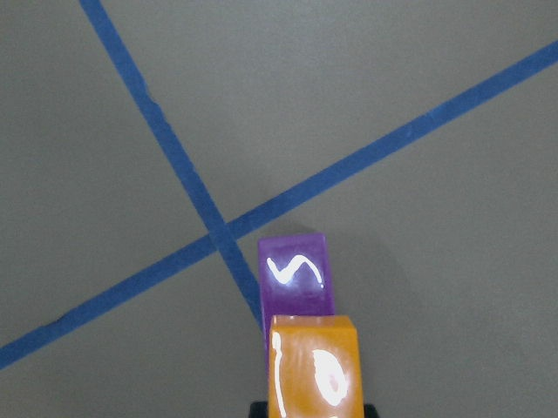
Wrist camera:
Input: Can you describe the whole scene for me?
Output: A plain grey surface fills the view, with two blue lines crossing each other on it. A glossy orange block sits near the bottom edge, partly overlapping a glossy purple one in the view. Small dark bits, probably the gripper's tips, show on either side of the orange block at the bottom edge.
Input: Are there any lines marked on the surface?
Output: Yes, there are blue lines on the grey surface.
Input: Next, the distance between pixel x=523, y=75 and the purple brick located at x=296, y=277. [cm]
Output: about 15.5 cm
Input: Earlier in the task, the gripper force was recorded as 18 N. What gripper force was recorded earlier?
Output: The recorded gripper force was 18 N.
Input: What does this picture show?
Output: It shows a shiny orange block and a shiny purple block close together on a grey surface crossed by blue lines.
